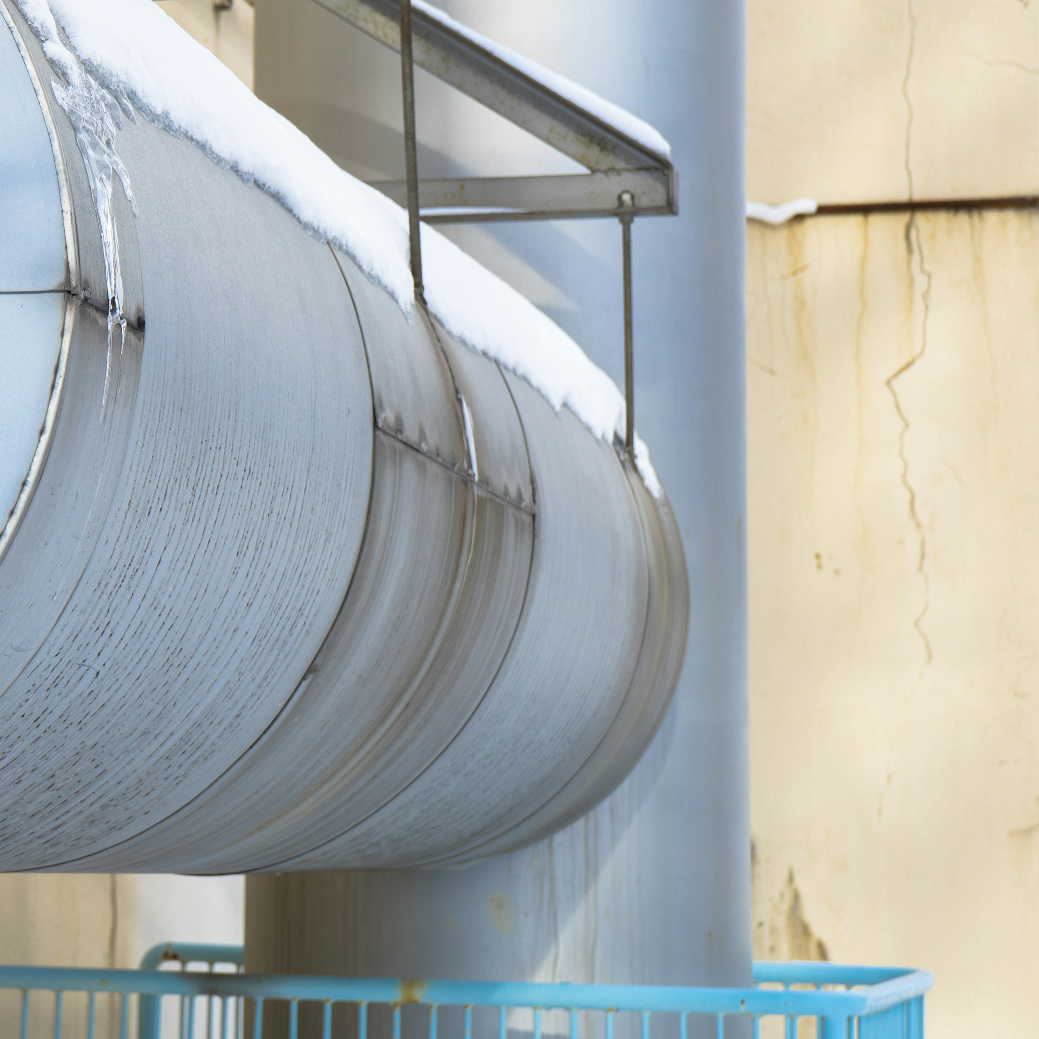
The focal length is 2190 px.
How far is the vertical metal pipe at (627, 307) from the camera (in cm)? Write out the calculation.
Edge pixels: (627, 190), (625, 449)
Real size: about 35.3 cm
Size in the image = sqrt((627 - 625)^2 + (449 - 190)^2) = 259 px
Distance = focal length * real size / size in the image = 2190 * 35.3 / 259 = 298.5 cm
